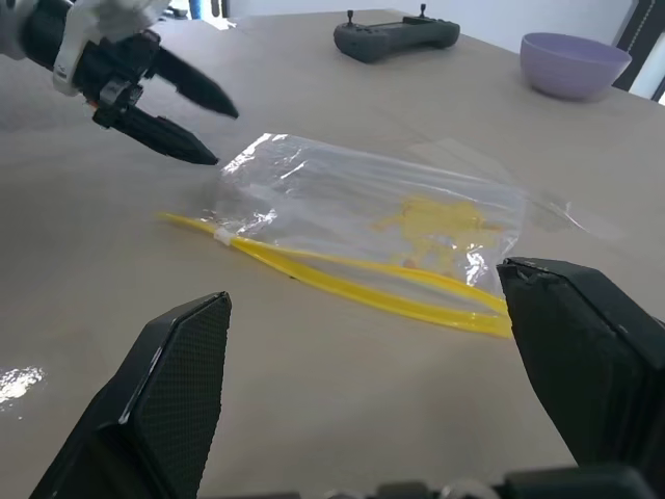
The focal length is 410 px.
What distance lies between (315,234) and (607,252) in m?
0.200

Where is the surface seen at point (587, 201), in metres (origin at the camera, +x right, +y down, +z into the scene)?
(0.208, -0.038, 0.327)

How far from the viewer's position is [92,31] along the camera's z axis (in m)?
0.241

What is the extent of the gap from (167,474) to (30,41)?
30.7cm

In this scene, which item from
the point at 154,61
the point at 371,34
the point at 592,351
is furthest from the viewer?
the point at 371,34

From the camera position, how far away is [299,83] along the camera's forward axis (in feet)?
1.525

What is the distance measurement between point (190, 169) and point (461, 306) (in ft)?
0.693

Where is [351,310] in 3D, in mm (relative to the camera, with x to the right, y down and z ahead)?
(12, 33, 221)

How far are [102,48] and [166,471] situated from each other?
27.0 cm

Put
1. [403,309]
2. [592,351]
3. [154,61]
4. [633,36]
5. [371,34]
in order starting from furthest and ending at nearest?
1. [633,36]
2. [371,34]
3. [154,61]
4. [403,309]
5. [592,351]

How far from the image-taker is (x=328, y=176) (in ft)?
1.028

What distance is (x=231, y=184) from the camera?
0.964 feet

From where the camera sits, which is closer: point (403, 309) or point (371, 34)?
point (403, 309)

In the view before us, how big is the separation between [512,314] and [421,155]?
285 millimetres

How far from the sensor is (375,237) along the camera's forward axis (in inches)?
10.55

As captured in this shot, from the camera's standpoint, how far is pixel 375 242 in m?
0.264

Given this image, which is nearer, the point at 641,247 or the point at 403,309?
the point at 403,309

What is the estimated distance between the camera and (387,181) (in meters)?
0.315

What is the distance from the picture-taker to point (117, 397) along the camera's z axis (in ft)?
0.202

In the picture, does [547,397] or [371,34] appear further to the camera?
[371,34]

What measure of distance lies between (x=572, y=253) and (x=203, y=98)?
0.288 metres

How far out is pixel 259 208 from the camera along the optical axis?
0.907 ft

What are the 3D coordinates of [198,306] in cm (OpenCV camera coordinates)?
(-2.8, 1.2, 8.8)
